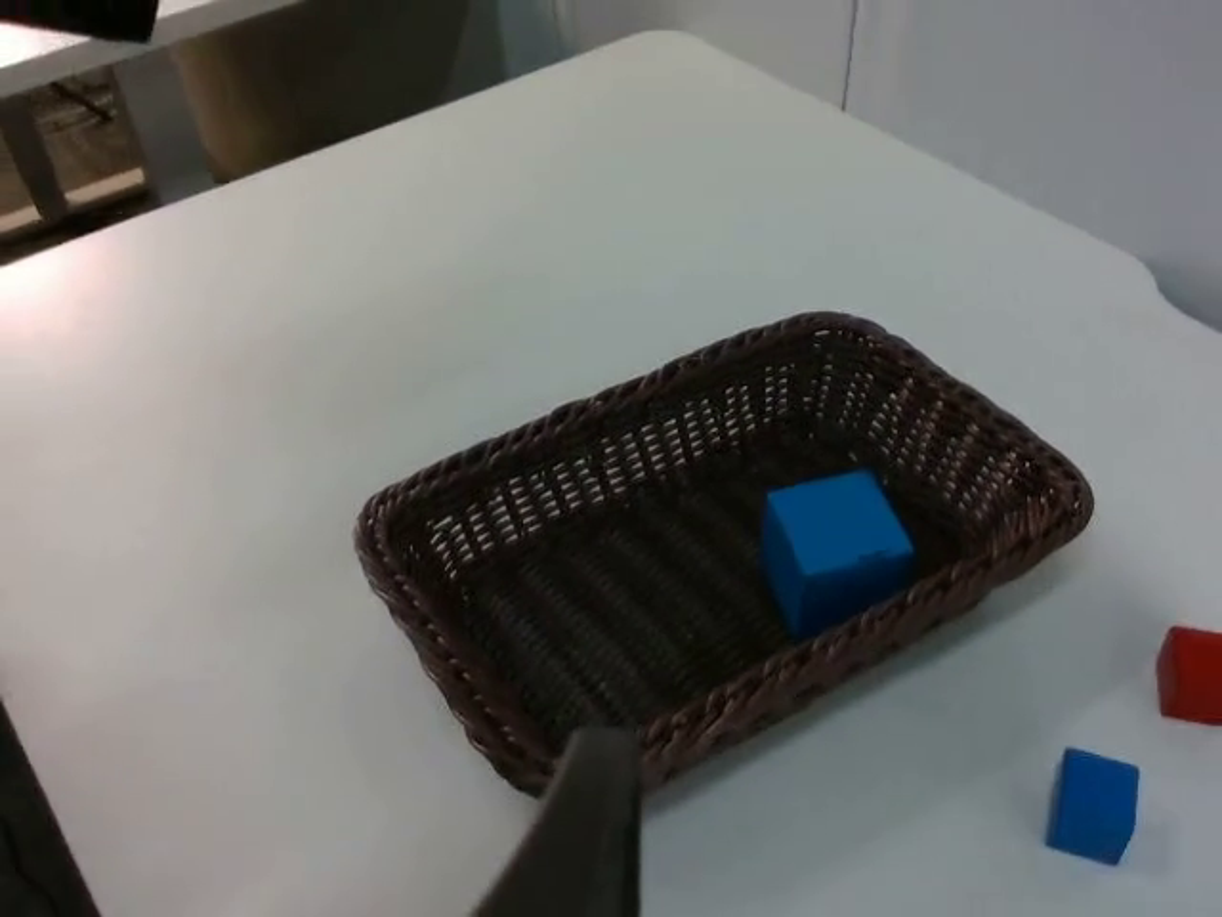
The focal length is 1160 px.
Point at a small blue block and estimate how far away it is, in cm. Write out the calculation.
Position in the image: (1093, 805)
Edge pixels: (1081, 856), (1106, 756)
Apparent size = √((1106 − 1081)² + (856 − 756)²) = 103 px
Actual size ≈ 4.1 cm
Depth = focal length × actual size ÷ apparent size = 1160 × 4.1 ÷ 103 = 46.2 cm
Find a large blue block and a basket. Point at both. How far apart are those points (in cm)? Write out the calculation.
Large blue block: at (835, 547), depth ≈ 49.8 cm
Basket: at (594, 419), depth ≈ 56.5 cm
Gap in the image plane ≈ 11.9 cm
Depth gap = 56.5 − 49.8 = 6.7 cm
Distance = √(gap in the image plane² + depth gap²) = √(11.9² + 6.7²) = 13.7 cm
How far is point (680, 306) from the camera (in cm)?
73.7
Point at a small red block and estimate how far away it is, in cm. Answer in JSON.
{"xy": [1188, 673], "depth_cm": 49.6}
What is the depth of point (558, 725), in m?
0.504
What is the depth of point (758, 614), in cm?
54.4
